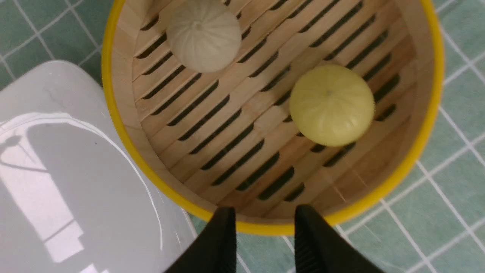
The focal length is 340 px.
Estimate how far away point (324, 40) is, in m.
0.261
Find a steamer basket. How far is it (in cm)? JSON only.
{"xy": [216, 144], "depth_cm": 26.2}
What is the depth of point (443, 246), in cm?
27.2
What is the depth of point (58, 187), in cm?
30.0
